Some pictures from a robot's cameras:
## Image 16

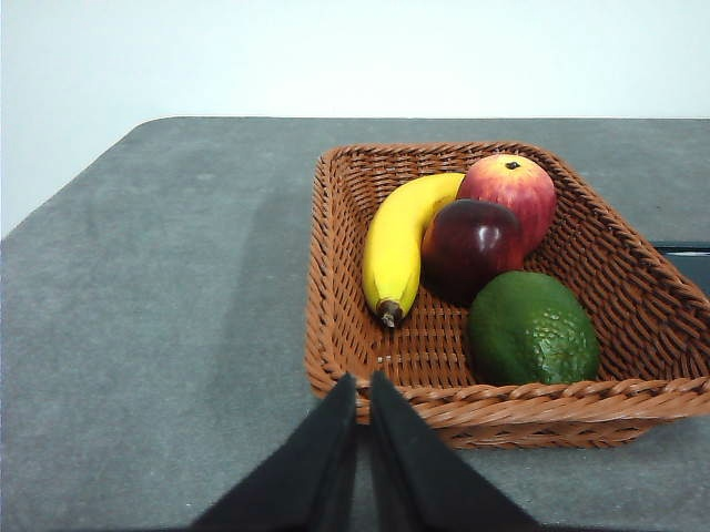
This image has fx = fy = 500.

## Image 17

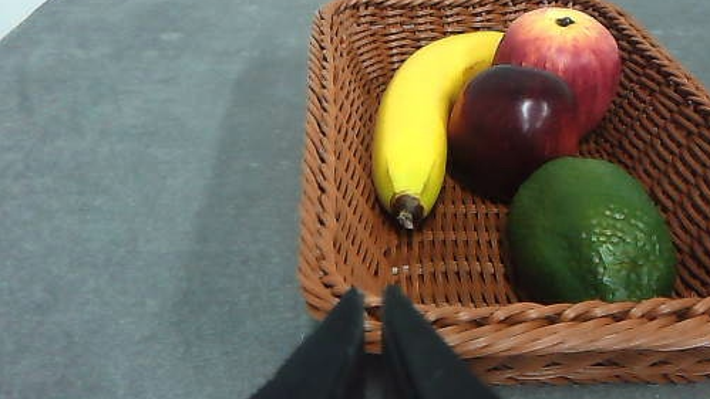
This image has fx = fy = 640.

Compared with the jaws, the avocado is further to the right in the image.
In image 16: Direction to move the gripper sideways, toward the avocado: right.
